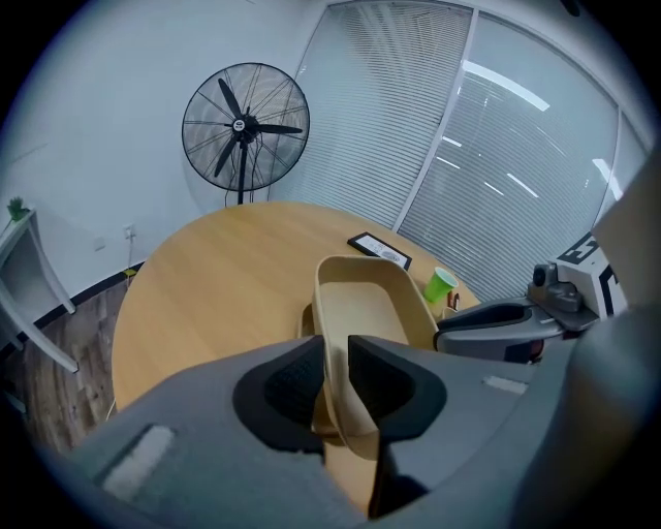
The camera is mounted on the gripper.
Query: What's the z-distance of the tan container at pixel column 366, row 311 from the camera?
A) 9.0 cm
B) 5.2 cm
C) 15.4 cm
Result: C
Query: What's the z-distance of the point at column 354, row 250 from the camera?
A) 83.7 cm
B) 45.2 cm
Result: B
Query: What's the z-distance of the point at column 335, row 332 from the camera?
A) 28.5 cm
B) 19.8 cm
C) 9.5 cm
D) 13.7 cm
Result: D
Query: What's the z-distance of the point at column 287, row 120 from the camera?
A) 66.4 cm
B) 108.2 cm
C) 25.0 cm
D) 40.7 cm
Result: A
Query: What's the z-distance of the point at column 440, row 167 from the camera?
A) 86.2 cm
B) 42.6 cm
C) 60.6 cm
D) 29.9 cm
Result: C
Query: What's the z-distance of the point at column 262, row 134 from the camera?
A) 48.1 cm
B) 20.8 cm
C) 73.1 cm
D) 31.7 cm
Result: C
